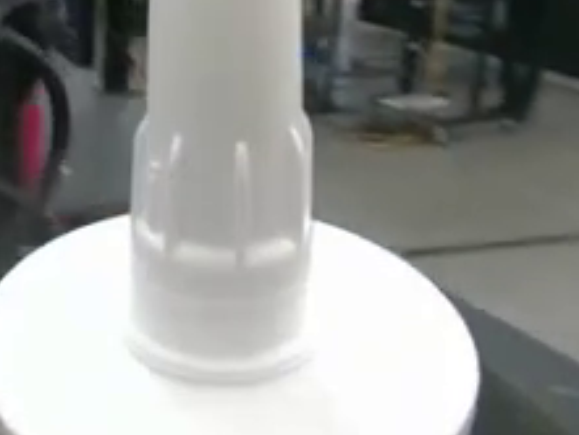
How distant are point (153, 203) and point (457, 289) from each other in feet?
10.41

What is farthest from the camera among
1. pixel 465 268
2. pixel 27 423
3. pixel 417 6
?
pixel 417 6

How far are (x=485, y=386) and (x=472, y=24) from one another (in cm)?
523.1

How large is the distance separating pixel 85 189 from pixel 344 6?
4782 mm

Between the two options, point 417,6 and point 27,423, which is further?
point 417,6

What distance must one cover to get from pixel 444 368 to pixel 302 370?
0.048ft

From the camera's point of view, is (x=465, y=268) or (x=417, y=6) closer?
(x=465, y=268)

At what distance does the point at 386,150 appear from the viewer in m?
4.60

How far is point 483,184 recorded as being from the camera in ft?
13.96

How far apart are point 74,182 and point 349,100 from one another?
4310mm

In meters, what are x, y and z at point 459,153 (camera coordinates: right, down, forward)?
(0.839, -0.337, 4.659)

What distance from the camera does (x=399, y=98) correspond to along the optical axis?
16.789 feet

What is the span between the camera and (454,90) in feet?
17.14

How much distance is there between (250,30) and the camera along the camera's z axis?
0.07 m

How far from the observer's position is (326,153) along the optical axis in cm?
446.9

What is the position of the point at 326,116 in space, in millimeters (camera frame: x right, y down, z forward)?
(190, -598, 5152)

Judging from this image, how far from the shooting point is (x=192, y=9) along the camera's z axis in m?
0.07

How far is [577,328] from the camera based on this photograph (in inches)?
119.06

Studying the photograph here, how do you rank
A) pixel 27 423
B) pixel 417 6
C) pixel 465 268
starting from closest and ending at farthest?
pixel 27 423 < pixel 465 268 < pixel 417 6

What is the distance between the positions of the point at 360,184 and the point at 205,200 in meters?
4.04

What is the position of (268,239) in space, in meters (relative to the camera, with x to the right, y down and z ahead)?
(-0.002, 0.002, 0.075)

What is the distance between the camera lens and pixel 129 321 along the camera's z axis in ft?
0.26
